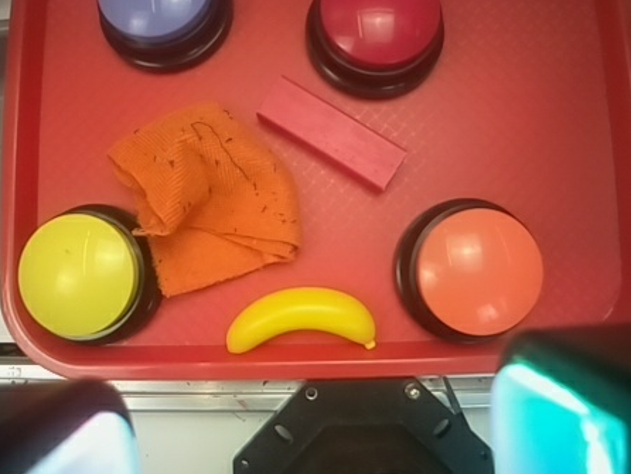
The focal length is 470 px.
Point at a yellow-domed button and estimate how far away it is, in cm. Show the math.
Location: (82, 273)
Opposite edges: (79, 212), (79, 340)
Apparent size = 340 - 212 = 128 px
Real size ≈ 7.4 cm
Depth = focal length · real size / apparent size = 470 · 7.4 / 128 = 27.2 cm
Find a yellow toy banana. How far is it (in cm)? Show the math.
Location: (300, 317)
Opposite edges: (234, 321), (373, 317)
Apparent size = √((373 - 234)² + (321 - 317)²) = 139 px
Real size ≈ 8.5 cm
Depth = focal length · real size / apparent size = 470 · 8.5 / 139 = 28.7 cm
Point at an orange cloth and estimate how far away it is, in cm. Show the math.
Location: (207, 193)
Opposite edges: (178, 110), (242, 275)
Apparent size = √((242 - 178)² + (275 - 110)²) = 177 px
Real size ≈ 10.6 cm
Depth = focal length · real size / apparent size = 470 · 10.6 / 177 = 28.1 cm
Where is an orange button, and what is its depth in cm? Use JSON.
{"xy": [471, 270], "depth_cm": 26.8}
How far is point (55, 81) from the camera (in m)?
0.305
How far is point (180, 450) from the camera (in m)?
0.300
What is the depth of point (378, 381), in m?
0.289
